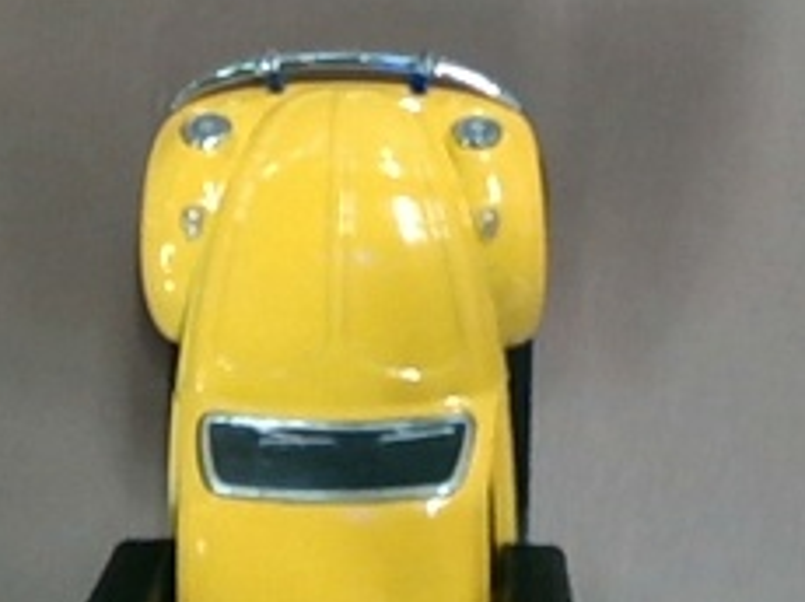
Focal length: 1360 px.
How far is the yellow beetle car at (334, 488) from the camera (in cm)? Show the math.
Actual span ≈ 3.7 cm
Opposite edges: (173, 488), (516, 488)
Apparent span = 516 - 173 = 343 px
Depth = focal length · actual span / apparent span = 1360 · 3.7 / 343 = 14.7 cm
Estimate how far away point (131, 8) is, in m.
0.161
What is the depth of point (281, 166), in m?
0.145
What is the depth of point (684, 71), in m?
0.165
